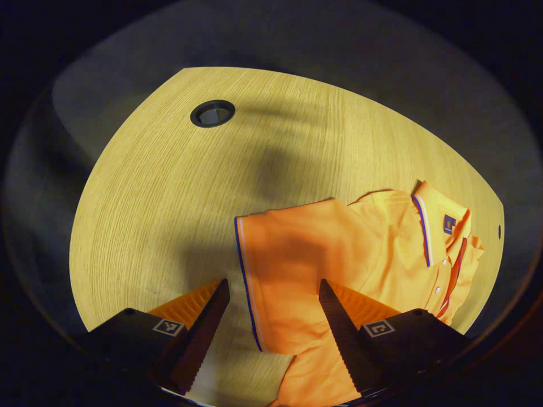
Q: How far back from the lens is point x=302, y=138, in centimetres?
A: around 20.3 centimetres
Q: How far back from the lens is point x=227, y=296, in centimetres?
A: around 13.8 centimetres
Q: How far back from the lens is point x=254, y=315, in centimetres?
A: around 14.1 centimetres
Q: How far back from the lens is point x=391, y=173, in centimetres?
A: around 20.3 centimetres
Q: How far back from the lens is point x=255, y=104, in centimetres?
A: around 21.3 centimetres
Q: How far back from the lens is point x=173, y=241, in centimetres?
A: around 15.7 centimetres
